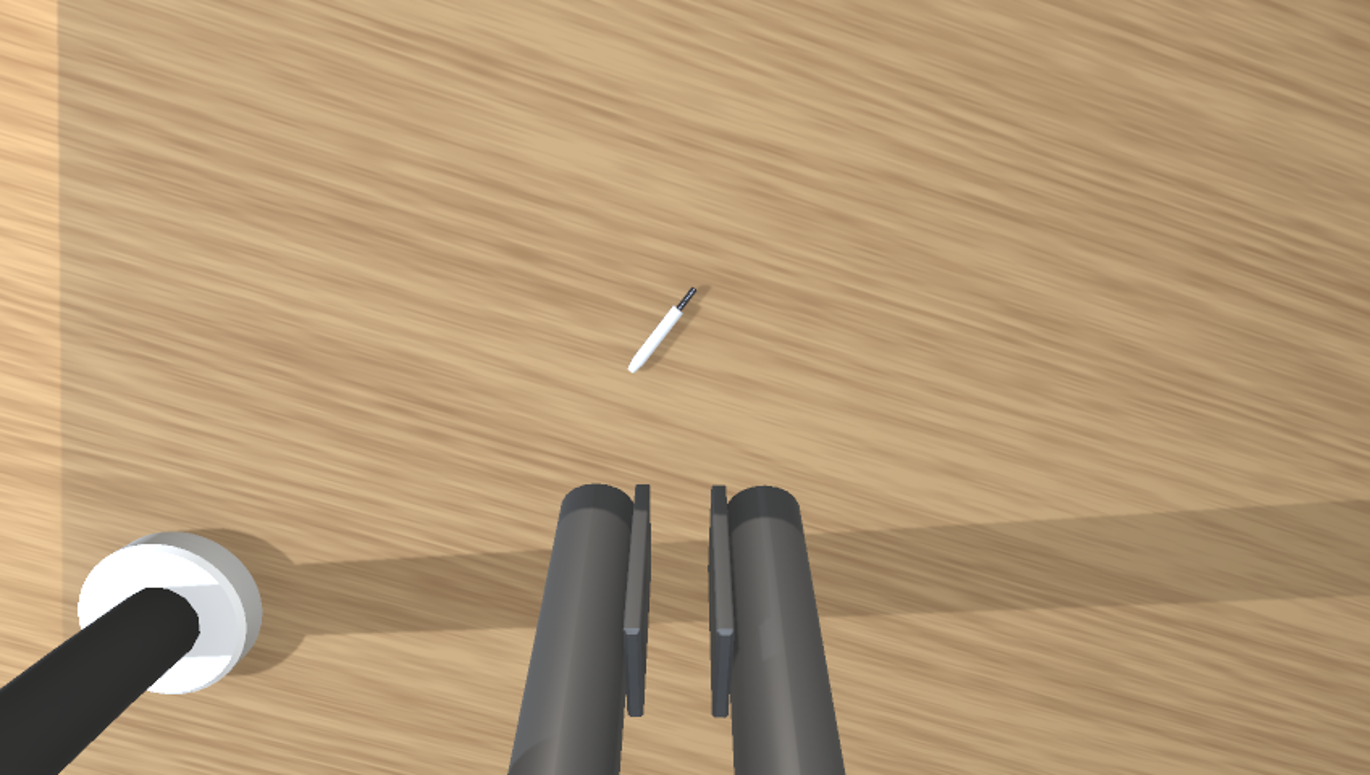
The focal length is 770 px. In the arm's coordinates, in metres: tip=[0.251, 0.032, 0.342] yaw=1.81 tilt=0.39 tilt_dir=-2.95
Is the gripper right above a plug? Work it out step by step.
Plug: at (659, 333)
Spot straight below the gripper: (672, 314)
Gap right in the picture ≈ -0.006 m
Gap up in the picture ≈ -0.010 m
Picture right, in the arm's axes = (cos(yaw), sin(yaw)) = (cos(1.81), sin(1.81)) = (-0.237, 0.972)
Picture up, in the arm's axes = (-sin(yaw), cos(yaw)) = (-0.972, -0.237)
Move = gap right * picture right + gap up * picture up = -0.006 * (-0.237, 0.972) + (-0.010) * (-0.972, -0.237) = (0.011, -0.003) m
Target = tip + move = (0.251, 0.032) + (0.011, -0.003) = (0.262, 0.029) m
Length of the move = sqrt(0.011^2 + (-0.003)^2) = 0.011 m
Lined up (within 0.02 m)? 0.011 < 0.02, so yes
